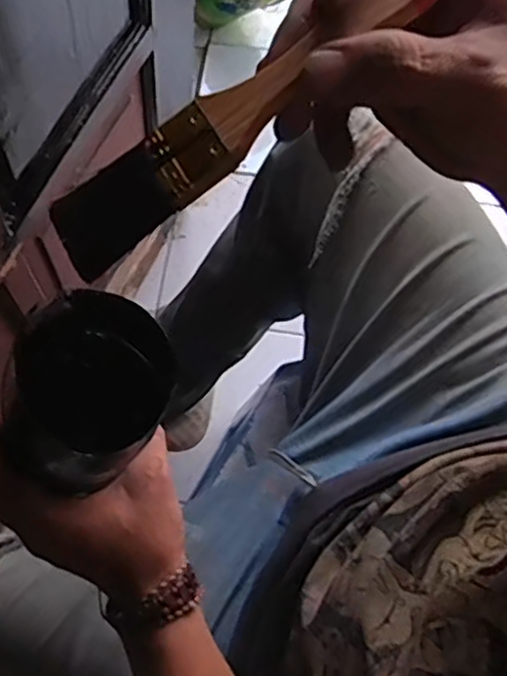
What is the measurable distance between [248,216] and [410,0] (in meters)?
0.388

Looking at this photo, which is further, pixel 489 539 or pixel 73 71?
pixel 73 71

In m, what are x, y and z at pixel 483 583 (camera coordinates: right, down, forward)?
(0.093, 0.102, 0.296)

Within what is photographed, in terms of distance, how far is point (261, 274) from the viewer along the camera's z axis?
63.4 cm

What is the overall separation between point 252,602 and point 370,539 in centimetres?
9.4

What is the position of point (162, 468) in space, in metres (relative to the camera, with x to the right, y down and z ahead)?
(-0.053, 0.072, 0.366)

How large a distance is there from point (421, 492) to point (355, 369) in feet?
0.576

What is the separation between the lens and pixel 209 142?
230 millimetres

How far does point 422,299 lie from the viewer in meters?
0.522

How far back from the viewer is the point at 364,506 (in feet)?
1.371

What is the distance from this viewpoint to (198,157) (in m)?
0.231

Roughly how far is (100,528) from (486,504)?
0.648ft

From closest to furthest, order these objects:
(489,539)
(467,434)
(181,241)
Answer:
(489,539) → (467,434) → (181,241)

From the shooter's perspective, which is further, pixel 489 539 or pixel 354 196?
pixel 354 196

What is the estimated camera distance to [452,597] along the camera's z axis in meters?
0.302

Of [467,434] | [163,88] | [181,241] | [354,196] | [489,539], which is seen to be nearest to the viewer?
[489,539]

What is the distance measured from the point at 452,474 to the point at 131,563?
0.176 m

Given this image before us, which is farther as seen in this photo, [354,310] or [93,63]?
[93,63]

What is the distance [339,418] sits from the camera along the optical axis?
494 mm

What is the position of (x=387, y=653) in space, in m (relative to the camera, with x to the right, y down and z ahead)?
(0.059, 0.144, 0.320)

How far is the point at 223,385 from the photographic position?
130.4 cm

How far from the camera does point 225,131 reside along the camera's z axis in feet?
0.748
